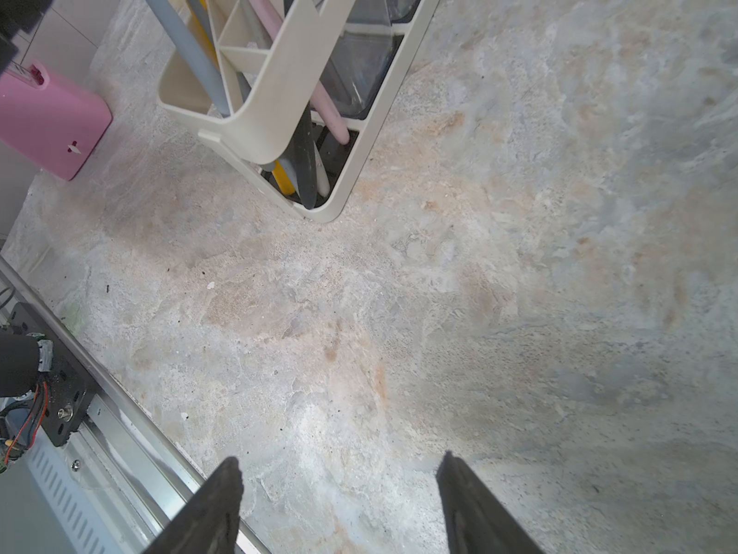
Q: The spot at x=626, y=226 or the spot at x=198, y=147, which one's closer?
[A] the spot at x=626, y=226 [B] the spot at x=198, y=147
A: A
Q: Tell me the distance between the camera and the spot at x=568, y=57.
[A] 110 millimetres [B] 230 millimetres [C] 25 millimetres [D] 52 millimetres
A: B
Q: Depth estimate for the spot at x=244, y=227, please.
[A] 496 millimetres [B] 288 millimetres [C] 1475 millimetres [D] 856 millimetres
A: B
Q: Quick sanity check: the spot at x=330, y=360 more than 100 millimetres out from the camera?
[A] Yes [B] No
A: A
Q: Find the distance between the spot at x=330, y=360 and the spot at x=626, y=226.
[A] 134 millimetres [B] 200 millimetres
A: B
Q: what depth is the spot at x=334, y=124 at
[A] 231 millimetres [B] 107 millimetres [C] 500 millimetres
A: A
